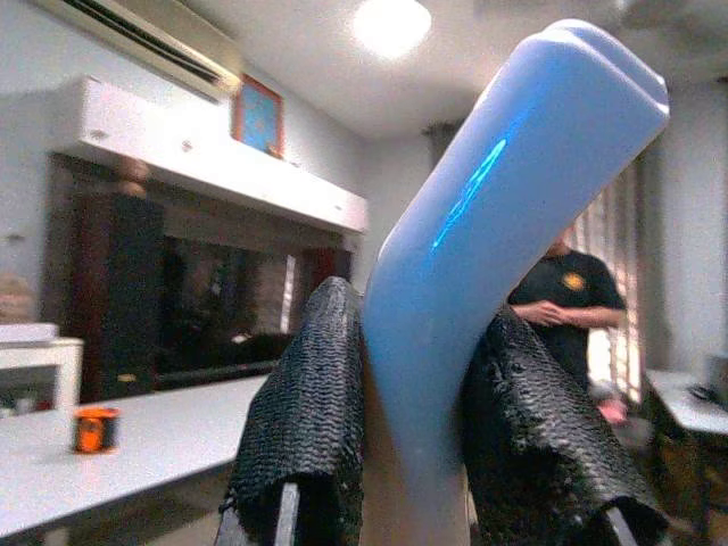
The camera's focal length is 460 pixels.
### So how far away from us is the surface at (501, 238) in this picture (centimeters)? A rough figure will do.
7cm or so.

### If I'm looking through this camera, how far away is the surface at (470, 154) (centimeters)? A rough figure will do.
Roughly 7cm from the viewpoint.

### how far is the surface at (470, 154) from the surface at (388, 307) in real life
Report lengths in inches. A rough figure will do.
Roughly 1in.

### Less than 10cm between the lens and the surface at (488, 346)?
Yes

